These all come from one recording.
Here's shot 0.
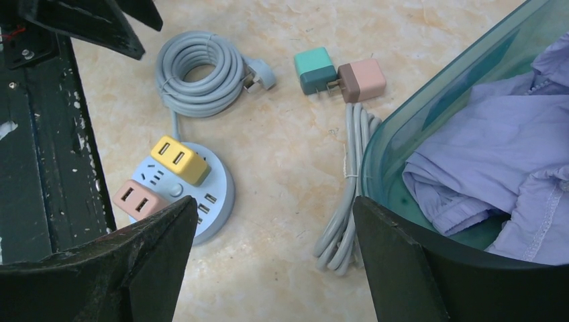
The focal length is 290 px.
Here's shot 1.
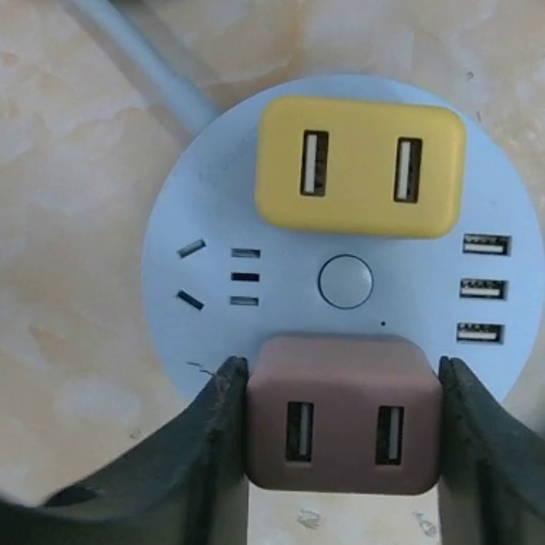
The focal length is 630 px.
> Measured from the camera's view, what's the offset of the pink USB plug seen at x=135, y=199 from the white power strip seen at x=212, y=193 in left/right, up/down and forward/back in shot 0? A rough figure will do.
6 cm left / 0 cm down / 4 cm back
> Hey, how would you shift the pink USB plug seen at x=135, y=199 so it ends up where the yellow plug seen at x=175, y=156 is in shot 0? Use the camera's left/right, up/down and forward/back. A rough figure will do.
3 cm right / 4 cm up / 1 cm forward
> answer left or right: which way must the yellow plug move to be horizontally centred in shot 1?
left
